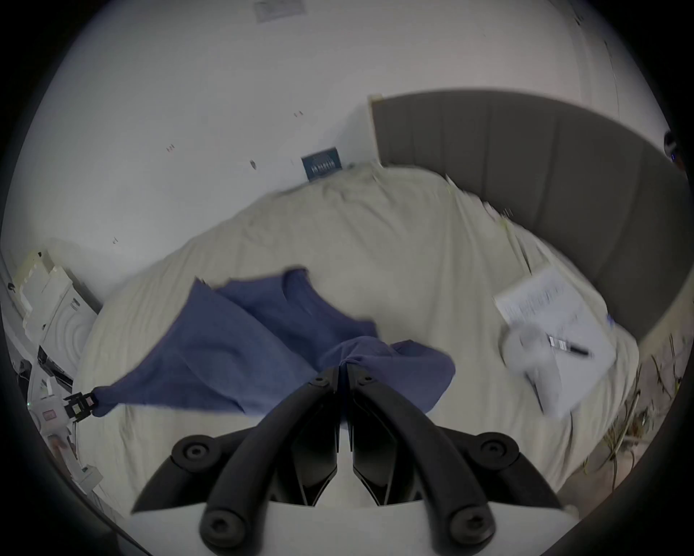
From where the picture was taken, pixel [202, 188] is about 0.776 meters away.
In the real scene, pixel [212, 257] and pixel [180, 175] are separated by 0.599 meters, point to point.
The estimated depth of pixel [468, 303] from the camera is 0.249 meters.
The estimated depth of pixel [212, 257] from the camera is 0.537 meters.
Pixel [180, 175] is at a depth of 0.687 meters.
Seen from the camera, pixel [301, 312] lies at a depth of 0.298 meters.
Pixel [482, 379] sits 0.185 meters from the camera.
